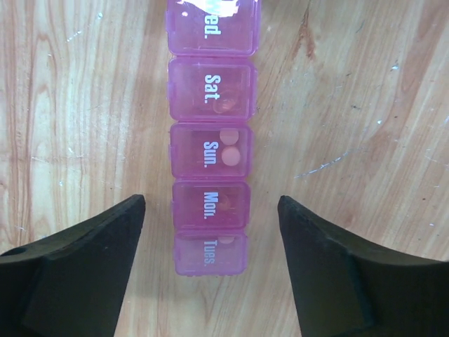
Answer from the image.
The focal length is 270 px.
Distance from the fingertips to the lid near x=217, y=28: 8.5 cm.
